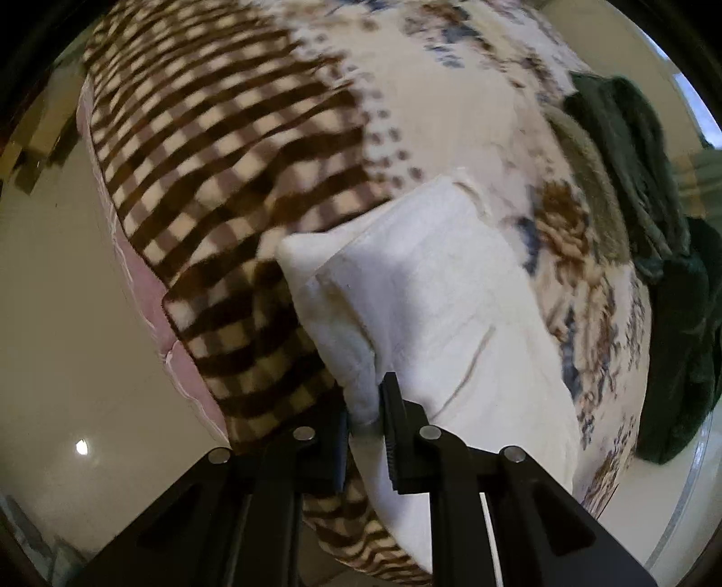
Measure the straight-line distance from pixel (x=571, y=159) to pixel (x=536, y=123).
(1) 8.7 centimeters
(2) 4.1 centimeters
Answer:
1
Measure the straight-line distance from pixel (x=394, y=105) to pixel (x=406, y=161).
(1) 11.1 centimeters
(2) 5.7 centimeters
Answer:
2
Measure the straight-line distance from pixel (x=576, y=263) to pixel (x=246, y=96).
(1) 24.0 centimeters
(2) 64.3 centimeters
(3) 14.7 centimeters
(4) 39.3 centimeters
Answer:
4
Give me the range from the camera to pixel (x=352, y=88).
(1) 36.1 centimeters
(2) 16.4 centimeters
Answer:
2
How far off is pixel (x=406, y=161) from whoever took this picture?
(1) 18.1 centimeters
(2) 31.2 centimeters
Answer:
1
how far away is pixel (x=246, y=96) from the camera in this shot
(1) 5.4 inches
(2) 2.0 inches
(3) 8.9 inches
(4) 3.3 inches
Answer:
1
